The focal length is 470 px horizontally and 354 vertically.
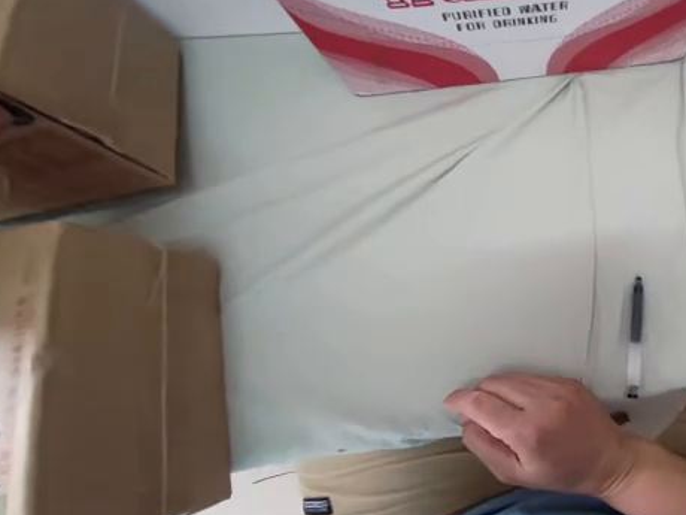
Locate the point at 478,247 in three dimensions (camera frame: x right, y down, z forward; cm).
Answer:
(10.2, -1.0, 39.1)

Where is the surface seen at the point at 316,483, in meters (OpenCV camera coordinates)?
(-0.017, 0.244, 0.448)

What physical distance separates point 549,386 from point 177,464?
235 millimetres

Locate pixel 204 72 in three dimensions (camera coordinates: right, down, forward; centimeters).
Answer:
(-12.5, -24.5, 58.3)

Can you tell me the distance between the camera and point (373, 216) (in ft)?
1.441

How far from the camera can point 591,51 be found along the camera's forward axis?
39.0cm

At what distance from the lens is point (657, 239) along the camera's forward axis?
32.9 centimetres

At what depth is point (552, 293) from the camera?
355 mm

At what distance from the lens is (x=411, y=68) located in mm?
454

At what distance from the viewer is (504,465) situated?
297 millimetres

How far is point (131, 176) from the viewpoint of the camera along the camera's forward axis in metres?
0.475

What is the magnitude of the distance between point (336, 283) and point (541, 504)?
0.913 ft

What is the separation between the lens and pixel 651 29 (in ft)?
1.142

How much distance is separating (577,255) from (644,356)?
120mm

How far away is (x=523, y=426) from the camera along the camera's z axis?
27.5 centimetres

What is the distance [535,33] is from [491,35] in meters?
0.038
